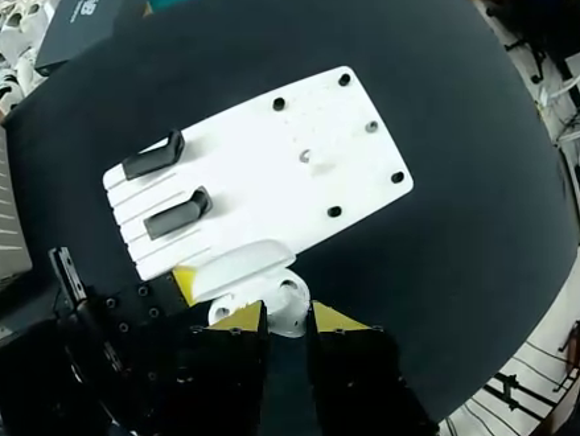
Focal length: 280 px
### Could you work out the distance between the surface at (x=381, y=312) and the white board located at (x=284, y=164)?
0.189 m.

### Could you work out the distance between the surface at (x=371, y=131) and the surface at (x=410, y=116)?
0.067 m.

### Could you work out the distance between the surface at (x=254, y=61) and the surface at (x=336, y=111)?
0.109 m.

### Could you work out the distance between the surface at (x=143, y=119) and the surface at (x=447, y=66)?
0.403 m.

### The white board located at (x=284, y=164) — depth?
0.266 m.

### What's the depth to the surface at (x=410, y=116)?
0.295 m.

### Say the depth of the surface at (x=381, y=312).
0.284 m.

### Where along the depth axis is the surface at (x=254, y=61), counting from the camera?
0.274 m.

